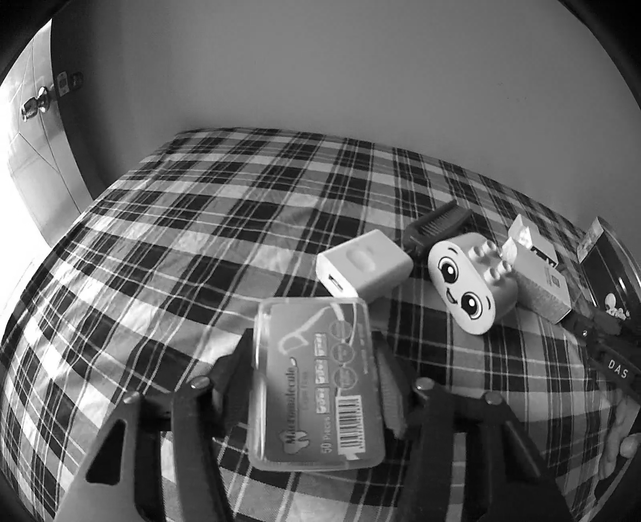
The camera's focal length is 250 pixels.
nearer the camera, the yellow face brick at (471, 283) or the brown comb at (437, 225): yellow face brick
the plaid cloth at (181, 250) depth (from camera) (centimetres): 16.2
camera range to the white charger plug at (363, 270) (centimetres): 13.1
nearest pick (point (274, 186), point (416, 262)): point (416, 262)
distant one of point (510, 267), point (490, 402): point (510, 267)
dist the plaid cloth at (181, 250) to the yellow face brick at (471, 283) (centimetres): 19.3
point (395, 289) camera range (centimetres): 15.0
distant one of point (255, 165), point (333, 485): point (255, 165)
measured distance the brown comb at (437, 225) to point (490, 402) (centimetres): 14.2
